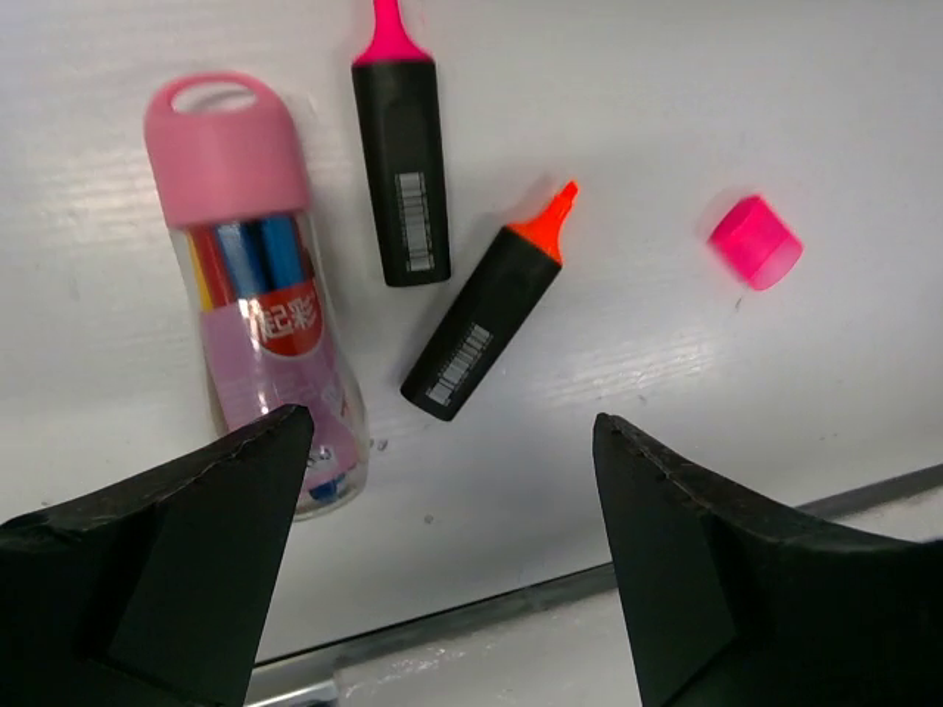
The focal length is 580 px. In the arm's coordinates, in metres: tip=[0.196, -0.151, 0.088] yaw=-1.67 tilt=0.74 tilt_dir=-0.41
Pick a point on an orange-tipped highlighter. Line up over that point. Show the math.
Orange-tipped highlighter: at (522, 261)
Where the gripper would land: (406, 369)
Gap right in the image ≈ 0.040 m
Gap up in the image ≈ 0.039 m
Image right, in the arm's axes = (cos(yaw), sin(yaw)) = (cos(-1.67), sin(-1.67)) = (-0.099, -0.995)
Image up, in the arm's axes = (-sin(yaw), cos(yaw)) = (0.995, -0.099)
Move = gap right × image right + gap up × image up = 0.040 × (-0.099, -0.995) + 0.039 × (0.995, -0.099) = (0.035, -0.044) m
Goal = tip + move = (0.196, -0.151) + (0.035, -0.044) = (0.231, -0.195) m
Length of the move = √(0.035² + (-0.044)²) = 0.056 m
Lined up before the move (within 0.02 m)? 0.056 ≥ 0.02, so no
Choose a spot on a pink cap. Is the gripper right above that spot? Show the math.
Pink cap: at (227, 165)
Where the gripper would land: (406, 369)
Gap right in the image ≈ -0.053 m
Gap up in the image ≈ 0.066 m
Image right, in the arm's axes = (cos(yaw), sin(yaw)) = (cos(-1.67), sin(-1.67)) = (-0.099, -0.995)
Image up, in the arm's axes = (-sin(yaw), cos(yaw)) = (0.995, -0.099)
Move = gap right × image right + gap up × image up = -0.053 × (-0.099, -0.995) + 0.066 × (0.995, -0.099) = (0.071, 0.046) m
Goal = tip + move = (0.196, -0.151) + (0.071, 0.046) = (0.267, -0.105) m
Length of the move = √(0.071² + 0.046²) = 0.085 m
Lined up (within 0.02 m)? 0.085 ≥ 0.02, so no
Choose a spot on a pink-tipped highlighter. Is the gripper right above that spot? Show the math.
Pink-tipped highlighter: at (394, 74)
Where the gripper would land: (406, 369)
Gap right in the image ≈ -0.004 m
Gap up in the image ≈ 0.099 m
Image right, in the arm's axes = (cos(yaw), sin(yaw)) = (cos(-1.67), sin(-1.67)) = (-0.099, -0.995)
Image up, in the arm's axes = (-sin(yaw), cos(yaw)) = (0.995, -0.099)
Move = gap right × image right + gap up × image up = -0.004 × (-0.099, -0.995) + 0.099 × (0.995, -0.099) = (0.099, -0.006) m
Goal = tip + move = (0.196, -0.151) + (0.099, -0.006) = (0.295, -0.157) m
Length of the move = √(0.099² + (-0.006)²) = 0.099 m
Lined up (within 0.02 m)? 0.099 ≥ 0.02, so no
